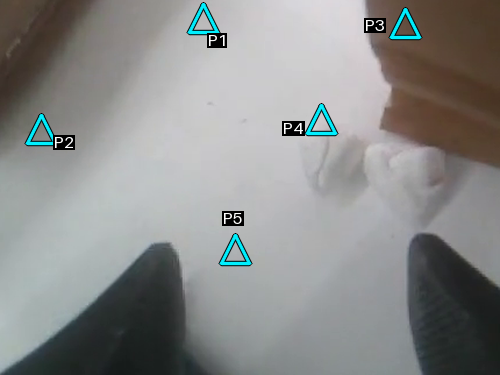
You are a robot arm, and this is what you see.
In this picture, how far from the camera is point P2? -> 0.197 m
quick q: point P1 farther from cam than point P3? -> yes
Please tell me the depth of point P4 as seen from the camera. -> 0.176 m
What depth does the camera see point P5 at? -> 0.173 m
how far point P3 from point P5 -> 0.094 m
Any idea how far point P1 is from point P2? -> 0.066 m
